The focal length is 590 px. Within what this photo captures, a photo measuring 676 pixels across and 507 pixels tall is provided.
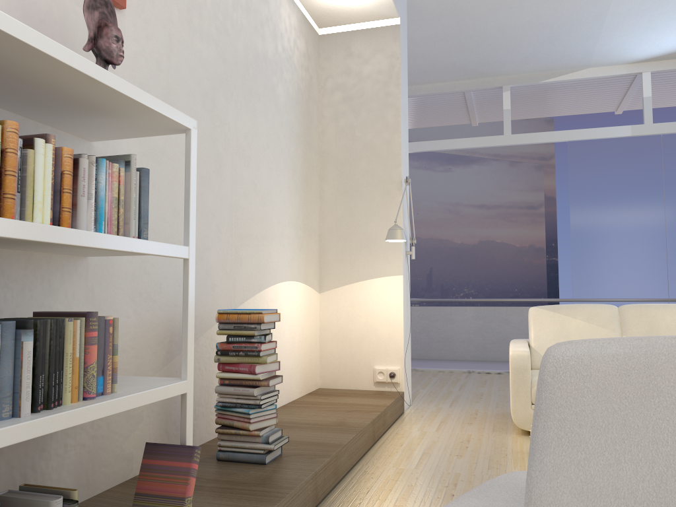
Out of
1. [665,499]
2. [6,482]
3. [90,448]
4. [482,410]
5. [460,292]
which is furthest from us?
[460,292]

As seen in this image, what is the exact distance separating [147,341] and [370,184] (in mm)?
2705

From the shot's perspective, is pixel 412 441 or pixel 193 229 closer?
pixel 193 229

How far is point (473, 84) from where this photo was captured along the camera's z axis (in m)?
7.23

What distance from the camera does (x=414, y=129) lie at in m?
12.9

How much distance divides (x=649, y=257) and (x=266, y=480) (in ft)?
18.7

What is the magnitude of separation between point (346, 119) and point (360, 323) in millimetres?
1715

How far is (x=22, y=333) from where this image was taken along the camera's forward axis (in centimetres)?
141

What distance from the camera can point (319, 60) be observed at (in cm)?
505

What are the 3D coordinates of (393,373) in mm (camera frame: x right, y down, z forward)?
(444, 958, 4655)

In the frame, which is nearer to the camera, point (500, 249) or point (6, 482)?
point (6, 482)

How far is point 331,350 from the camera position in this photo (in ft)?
15.9

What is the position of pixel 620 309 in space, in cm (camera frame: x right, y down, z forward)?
(211, 42, 438)

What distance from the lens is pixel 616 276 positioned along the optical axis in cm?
665

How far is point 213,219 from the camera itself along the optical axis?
318 cm

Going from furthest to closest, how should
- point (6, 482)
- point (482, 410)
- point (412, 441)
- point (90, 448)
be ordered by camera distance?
point (482, 410) → point (412, 441) → point (90, 448) → point (6, 482)

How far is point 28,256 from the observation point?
6.40 feet

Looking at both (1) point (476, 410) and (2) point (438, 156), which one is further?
(2) point (438, 156)

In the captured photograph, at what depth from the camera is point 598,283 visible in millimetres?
6703

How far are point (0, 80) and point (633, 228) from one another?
21.7 feet

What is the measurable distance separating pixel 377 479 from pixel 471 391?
296 cm

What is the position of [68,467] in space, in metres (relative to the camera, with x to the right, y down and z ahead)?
(-0.97, 0.77, 2.10)

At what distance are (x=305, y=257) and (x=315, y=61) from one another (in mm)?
1698
